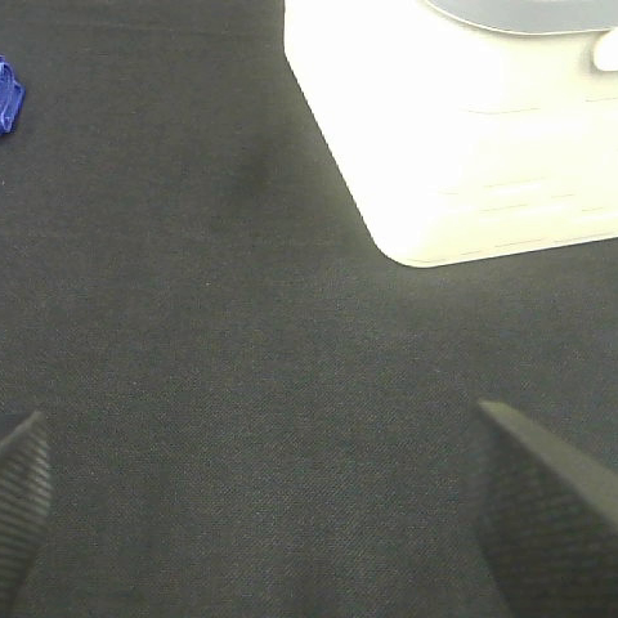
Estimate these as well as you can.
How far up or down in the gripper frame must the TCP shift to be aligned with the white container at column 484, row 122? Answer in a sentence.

The up/down move of the end effector in its own frame that lines it up with the white container at column 484, row 122 is 3.2 cm up.

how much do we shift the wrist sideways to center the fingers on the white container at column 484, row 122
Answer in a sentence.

The side offset from the fingertips to the white container at column 484, row 122 works out to 12.4 cm right.

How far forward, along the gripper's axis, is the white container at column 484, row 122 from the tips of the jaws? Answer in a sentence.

The fingertips would come level with the white container at column 484, row 122 after a forward move of 23.7 cm.

